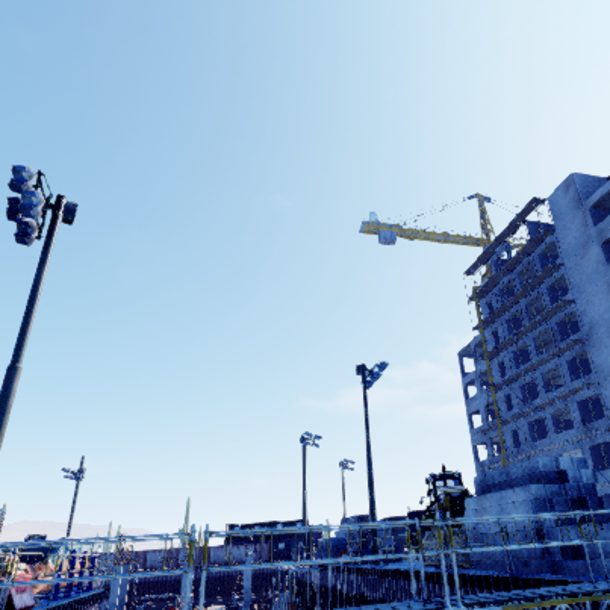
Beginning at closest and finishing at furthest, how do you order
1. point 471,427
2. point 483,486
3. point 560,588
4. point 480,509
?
point 560,588
point 480,509
point 483,486
point 471,427

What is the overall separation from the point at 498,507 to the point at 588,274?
114ft

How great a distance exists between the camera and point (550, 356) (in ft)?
145

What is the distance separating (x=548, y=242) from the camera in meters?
47.4

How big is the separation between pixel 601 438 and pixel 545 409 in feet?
25.0

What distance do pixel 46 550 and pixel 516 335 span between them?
146 ft

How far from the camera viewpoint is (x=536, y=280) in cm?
4729

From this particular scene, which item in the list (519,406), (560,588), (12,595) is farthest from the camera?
(519,406)

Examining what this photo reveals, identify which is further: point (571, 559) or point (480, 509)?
point (480, 509)

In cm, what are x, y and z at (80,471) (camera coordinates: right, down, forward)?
(-2302, 1754, 5430)

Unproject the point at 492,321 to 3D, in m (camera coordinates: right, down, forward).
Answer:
(22.99, 2.06, 56.29)

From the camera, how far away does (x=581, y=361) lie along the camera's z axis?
4443cm

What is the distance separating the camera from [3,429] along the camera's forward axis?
13.2m

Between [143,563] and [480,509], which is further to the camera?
[143,563]

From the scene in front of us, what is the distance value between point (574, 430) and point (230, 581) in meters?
47.8

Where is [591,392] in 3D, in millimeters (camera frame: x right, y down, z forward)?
(25478, 7813, 40130)

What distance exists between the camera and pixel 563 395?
4222 cm

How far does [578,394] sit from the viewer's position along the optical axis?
1626 inches

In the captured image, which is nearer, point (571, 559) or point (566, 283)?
point (571, 559)

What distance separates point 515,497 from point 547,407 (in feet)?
121

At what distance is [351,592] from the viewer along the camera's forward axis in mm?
26802

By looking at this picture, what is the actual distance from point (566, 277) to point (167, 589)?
60169 mm

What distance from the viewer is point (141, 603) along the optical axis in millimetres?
62602
